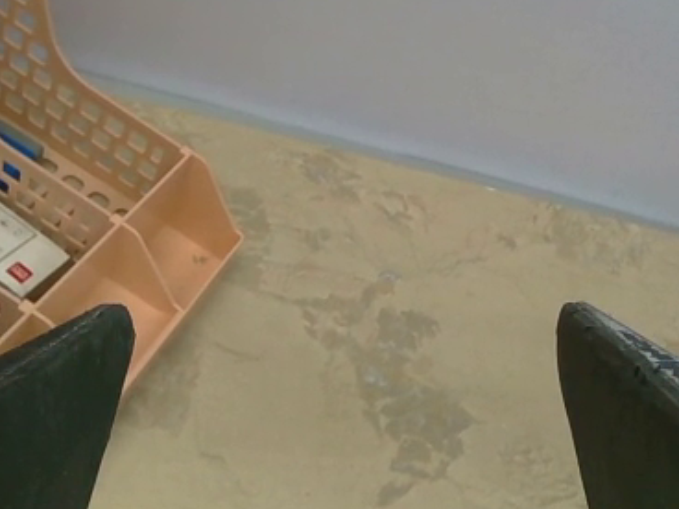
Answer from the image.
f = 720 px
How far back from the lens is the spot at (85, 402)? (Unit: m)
0.129 m
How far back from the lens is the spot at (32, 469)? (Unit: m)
0.111 m
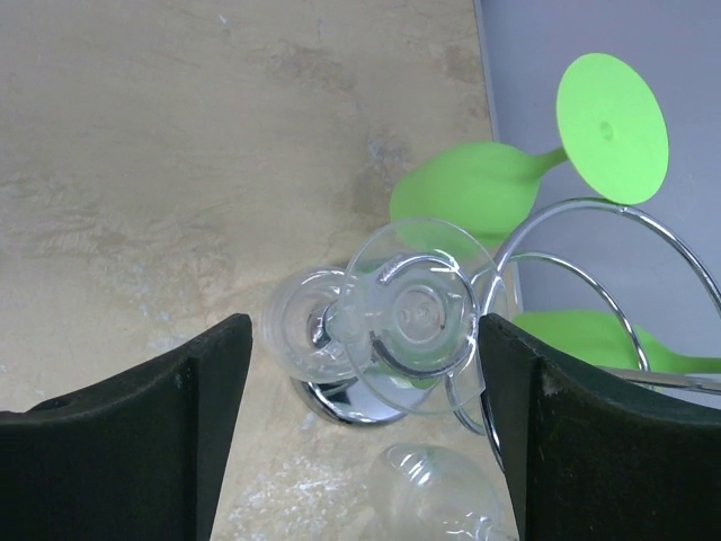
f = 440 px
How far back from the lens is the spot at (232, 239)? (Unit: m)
0.363 m
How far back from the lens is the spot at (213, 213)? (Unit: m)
0.359 m
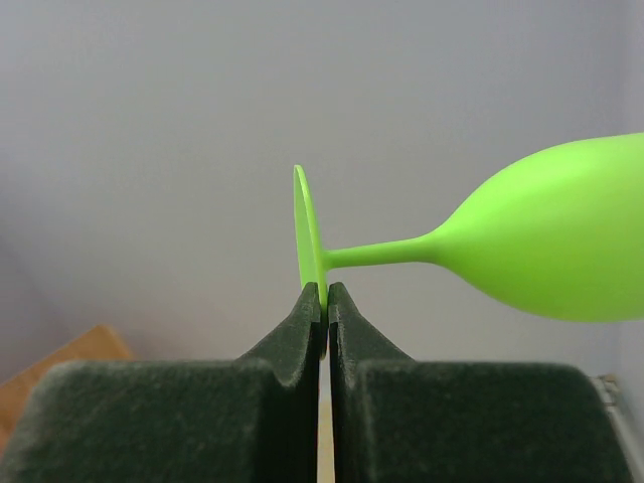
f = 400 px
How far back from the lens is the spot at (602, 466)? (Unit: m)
0.029 m
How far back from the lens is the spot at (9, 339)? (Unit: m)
0.858 m
